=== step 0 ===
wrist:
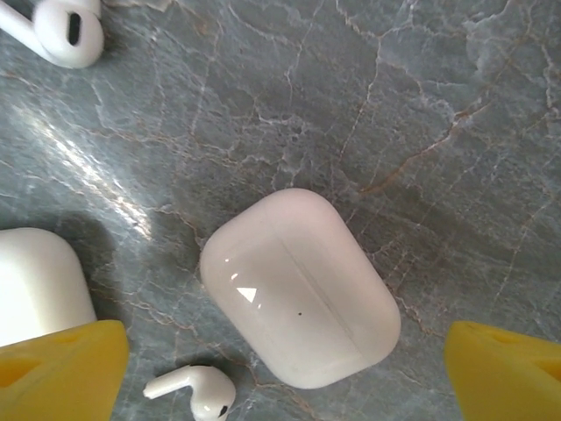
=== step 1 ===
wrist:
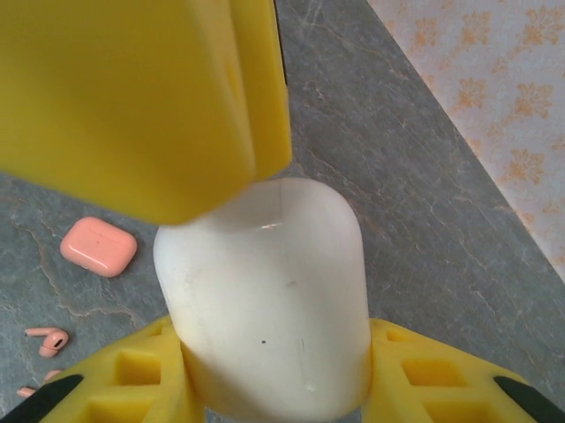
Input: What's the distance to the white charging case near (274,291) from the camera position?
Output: In this image, the depth of the white charging case near (274,291) is roughly 0.063 m.
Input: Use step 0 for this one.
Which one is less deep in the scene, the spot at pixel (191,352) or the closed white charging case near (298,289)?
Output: Of the spot at pixel (191,352) and the closed white charging case near (298,289), the one in front from the camera's view is the closed white charging case near (298,289).
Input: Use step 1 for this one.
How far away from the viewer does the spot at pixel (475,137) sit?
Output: From where the picture was taken, the spot at pixel (475,137) is about 0.568 m away.
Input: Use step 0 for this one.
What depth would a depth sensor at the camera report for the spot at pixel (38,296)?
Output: From the lens, the spot at pixel (38,296) is about 0.098 m away.
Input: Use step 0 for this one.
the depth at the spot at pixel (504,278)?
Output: Along the camera's viewing axis, the spot at pixel (504,278) is 0.110 m out.
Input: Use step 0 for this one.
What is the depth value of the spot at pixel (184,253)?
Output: The estimated depth of the spot at pixel (184,253) from the camera is 0.113 m.
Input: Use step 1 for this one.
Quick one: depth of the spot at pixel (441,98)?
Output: As far as I can tell, the spot at pixel (441,98) is 0.602 m from the camera.
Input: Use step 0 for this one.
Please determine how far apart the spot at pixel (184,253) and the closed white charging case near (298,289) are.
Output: The spot at pixel (184,253) and the closed white charging case near (298,289) sit about 0.043 m from each other.
